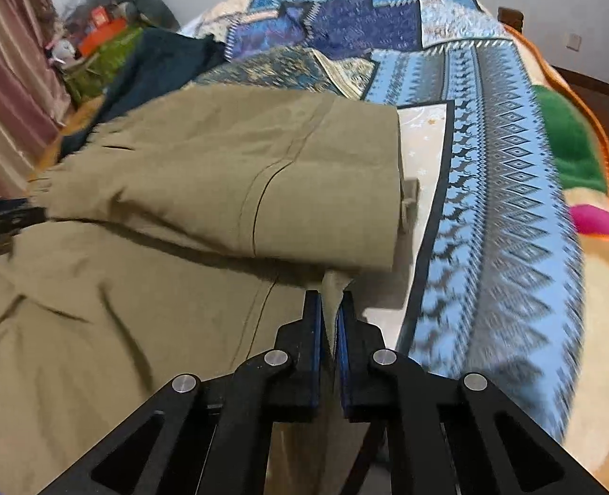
spatial distance the pants at <153, 200> to pixel <403, 38> ... 388 millimeters
the patterned bedspread at <489, 163> distance to camera ... 173 millimeters
the pants at <153, 200> depth ... 171 millimeters
pixel <503, 244> depth value ... 129 millimeters
pixel <540, 384> depth estimate ... 86 millimeters
farther item, pixel <353, 366> vs pixel <403, 38> ... pixel <403, 38>
